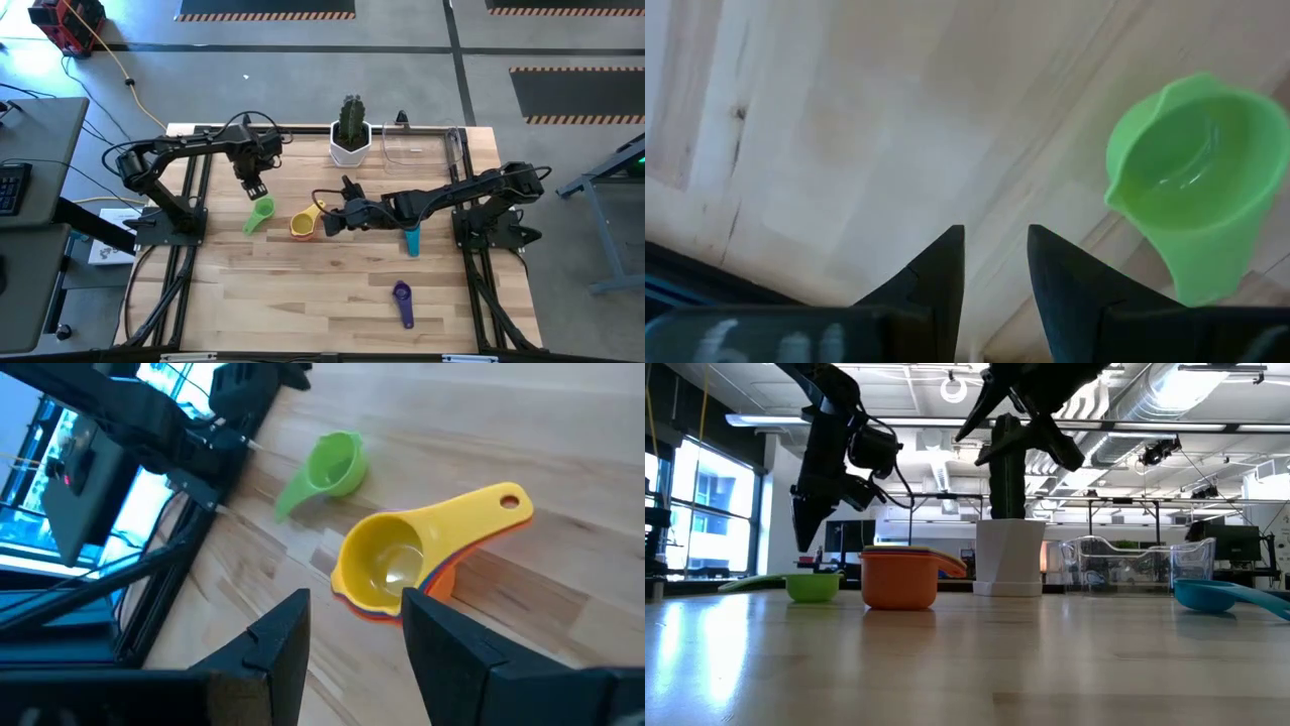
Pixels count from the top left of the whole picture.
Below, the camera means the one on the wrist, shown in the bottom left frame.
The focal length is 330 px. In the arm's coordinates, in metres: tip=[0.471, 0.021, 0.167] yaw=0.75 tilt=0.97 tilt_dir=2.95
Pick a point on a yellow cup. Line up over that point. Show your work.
Yellow cup: at (388, 565)
Where the gripper would land: (502, 639)
Gap right in the picture: about -0.065 m
Gap up in the picture: about 0.059 m
Picture right, in the arm's axes = (cos(yaw), sin(yaw)) = (cos(0.75), sin(0.75)) = (0.732, 0.682)
Picture up, in the arm's axes = (-sin(yaw), cos(yaw)) = (-0.682, 0.732)
Move = gap right * picture right + gap up * picture up = -0.065 * (0.732, 0.682) + 0.059 * (-0.682, 0.732) = (-0.088, -0.001) m
New position = tip + move = (0.471, 0.021) + (-0.088, -0.001) = (0.383, 0.020) m
Length of the move = sqrt((-0.088)^2 + (-0.001)^2) = 0.088 m
Lined up before moving (within 0.02 m)? 0.088 >= 0.02, so no
